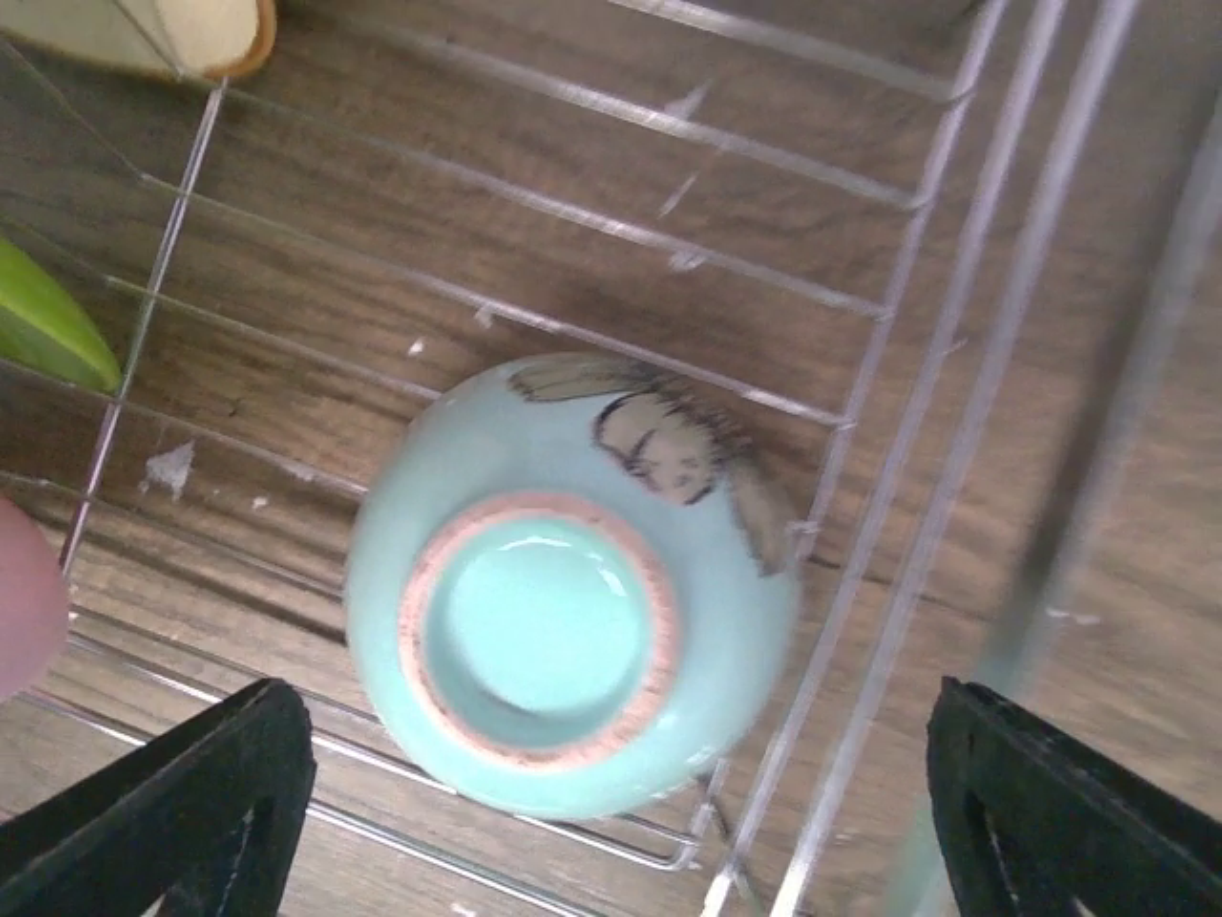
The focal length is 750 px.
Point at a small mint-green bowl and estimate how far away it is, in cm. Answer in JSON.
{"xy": [569, 597], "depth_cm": 13.7}
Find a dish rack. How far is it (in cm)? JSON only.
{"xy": [197, 516], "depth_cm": 23.6}
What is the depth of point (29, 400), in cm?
23.9
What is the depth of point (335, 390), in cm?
23.2
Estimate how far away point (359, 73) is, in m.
0.23
